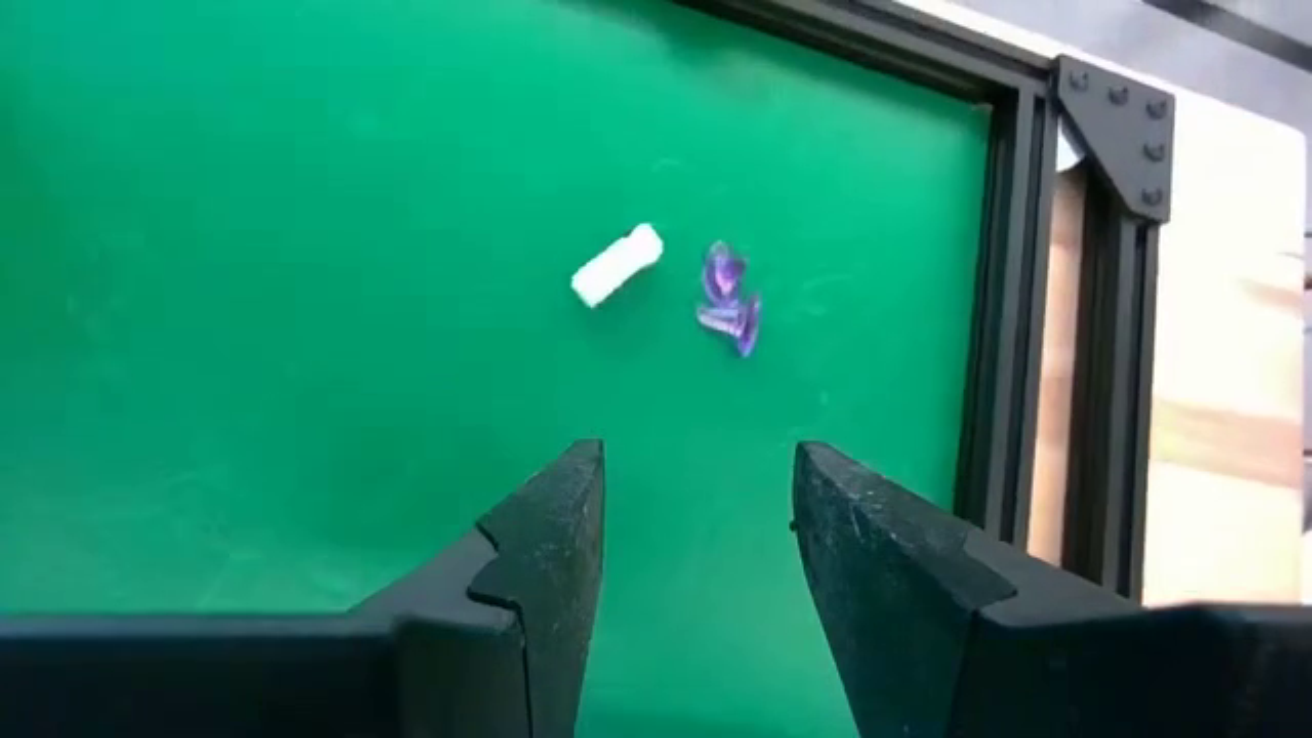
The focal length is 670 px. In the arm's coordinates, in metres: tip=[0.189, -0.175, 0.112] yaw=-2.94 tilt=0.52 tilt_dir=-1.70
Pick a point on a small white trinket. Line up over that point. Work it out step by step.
Small white trinket: at (613, 267)
Where the gripper would land: (620, 465)
Gap right in the picture ~ -0.004 m
Gap up in the picture ~ 0.067 m
Picture right, in the arm's axes = (cos(yaw), sin(yaw)) = (cos(-2.94), sin(-2.94)) = (-0.980, -0.200)
Picture up, in the arm's axes = (-sin(yaw), cos(yaw)) = (0.200, -0.980)
Move = gap right * picture right + gap up * picture up = -0.004 * (-0.980, -0.200) + 0.067 * (0.200, -0.980) = (0.017, -0.065) m
Target = tip + move = (0.189, -0.175) + (0.017, -0.065) = (0.206, -0.240) m
Distance to move = sqrt(0.017**2 + (-0.065)**2) = 0.067 m
Lined up to begin with (within 0.02 m)? 0.067 >= 0.02, so no
